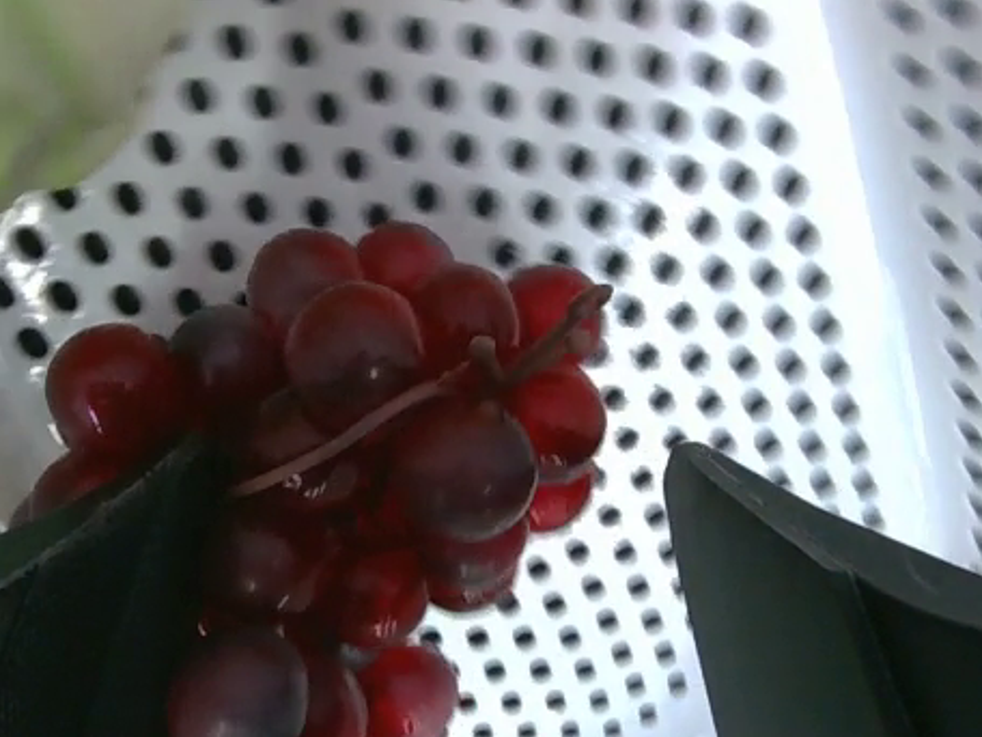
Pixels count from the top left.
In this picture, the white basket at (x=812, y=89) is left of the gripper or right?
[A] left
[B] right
B

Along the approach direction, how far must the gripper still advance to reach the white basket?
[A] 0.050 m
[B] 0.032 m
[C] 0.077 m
C

